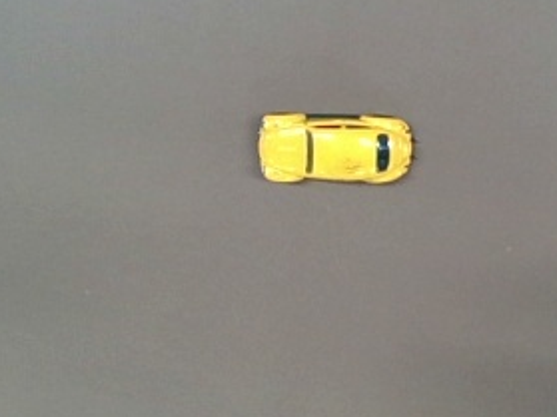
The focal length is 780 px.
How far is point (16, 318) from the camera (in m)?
0.59
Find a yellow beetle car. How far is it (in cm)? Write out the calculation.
Pixel: (362, 148)
Edges: (260, 148), (412, 148)
Size in the image = 412 - 260 = 152 px
True size: about 10.3 cm
Distance from the camera = focal length * true size / size in the image = 780 * 10.3 / 152 = 52.9 cm
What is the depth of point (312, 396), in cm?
59.0
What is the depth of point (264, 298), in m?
0.58
